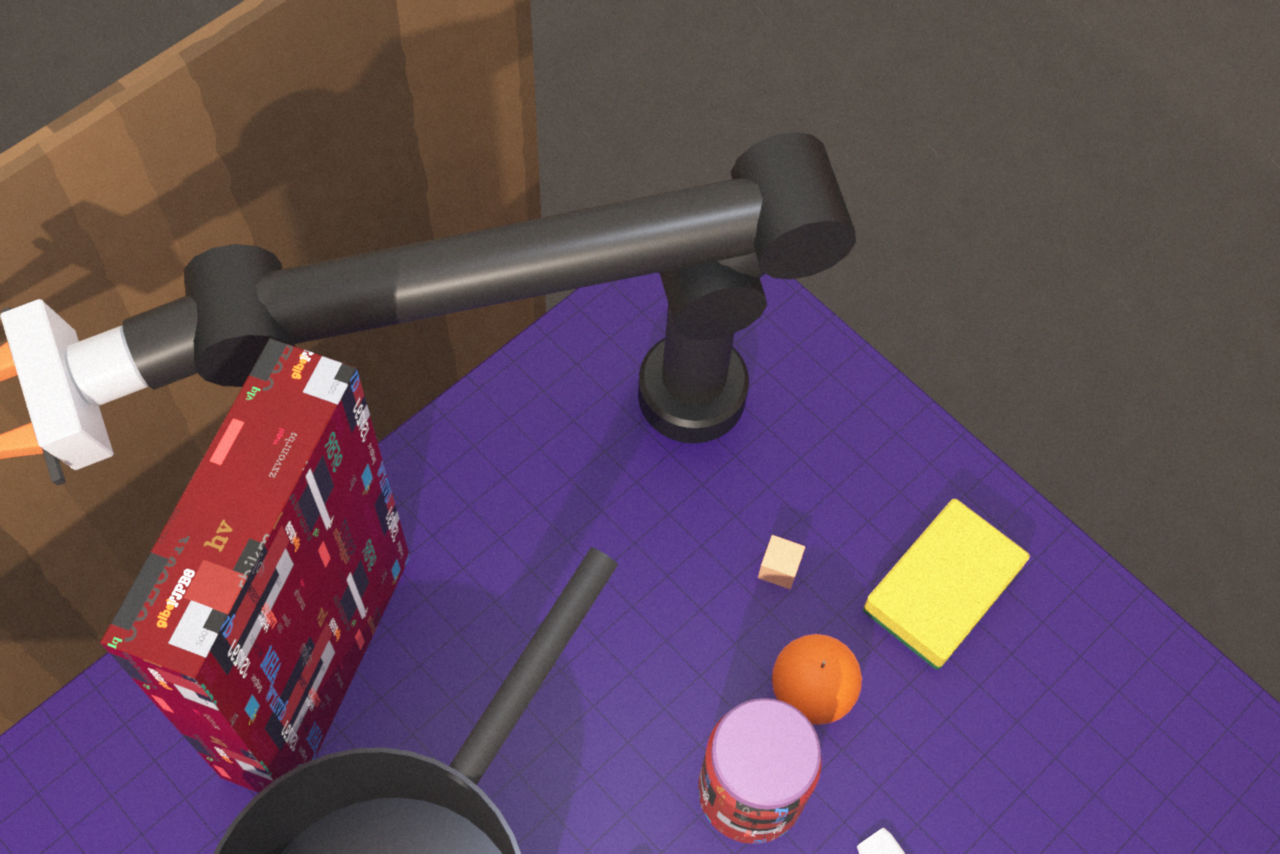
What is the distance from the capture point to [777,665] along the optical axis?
1070 millimetres

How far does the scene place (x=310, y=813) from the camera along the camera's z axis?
102.8 centimetres

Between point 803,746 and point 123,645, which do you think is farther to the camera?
point 803,746

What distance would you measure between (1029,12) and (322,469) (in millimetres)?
1769

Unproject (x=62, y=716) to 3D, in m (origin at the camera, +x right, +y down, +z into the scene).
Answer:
(-0.411, 0.206, 1.080)

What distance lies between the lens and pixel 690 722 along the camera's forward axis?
1091 millimetres

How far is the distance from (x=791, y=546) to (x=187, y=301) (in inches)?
18.20

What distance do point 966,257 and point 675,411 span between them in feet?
3.51

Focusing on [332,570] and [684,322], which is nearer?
[332,570]

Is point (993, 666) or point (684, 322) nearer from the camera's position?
point (684, 322)

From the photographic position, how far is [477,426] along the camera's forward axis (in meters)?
1.19

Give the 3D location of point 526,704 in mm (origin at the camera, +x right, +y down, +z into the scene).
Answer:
(-73, 178, 973)

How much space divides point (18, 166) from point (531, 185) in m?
0.62

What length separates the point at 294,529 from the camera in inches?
34.19

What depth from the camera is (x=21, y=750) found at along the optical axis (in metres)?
1.07

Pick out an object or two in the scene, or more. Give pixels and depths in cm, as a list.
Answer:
- box [268, 572]: 85.0 cm
- sponge [945, 583]: 111.6 cm

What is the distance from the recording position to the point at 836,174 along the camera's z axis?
217.8 cm

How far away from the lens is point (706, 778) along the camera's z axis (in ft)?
3.28
